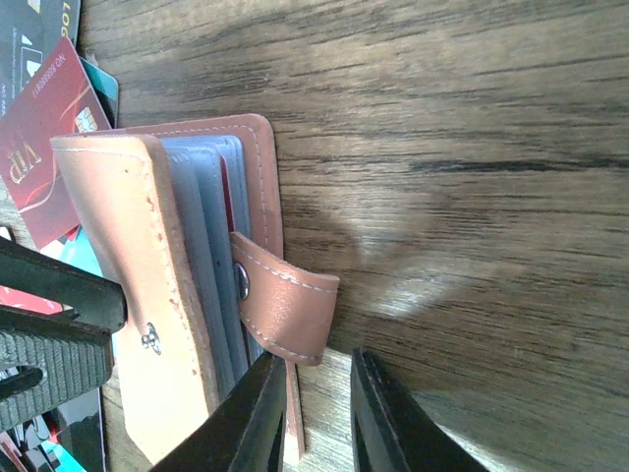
Estimate how far from the lens pixel [277, 441] is.
A: 8.9 centimetres
B: 14.5 centimetres
=> A
Compute the depth of pixel [326, 258] in camera coordinates.
A: 9.4 centimetres
B: 4.3 centimetres
=> A
Compute the depth of pixel [416, 212] in camera coordinates.
A: 13.4 centimetres
B: 7.8 centimetres
=> B
Does pixel [363, 86] or pixel [188, 74] sit farther from the camera?
A: pixel [188, 74]
B: pixel [363, 86]
=> A
How much distance separates the camera from pixel [413, 343]?
A: 8.7 centimetres
B: 15.5 centimetres
C: 27.8 centimetres
=> A
Roughly how far is pixel [49, 341] from pixel [416, 212] in the actual scene?
A: 4.4 centimetres
B: 1.0 centimetres
C: 2.1 centimetres
D: 9.2 centimetres
=> D
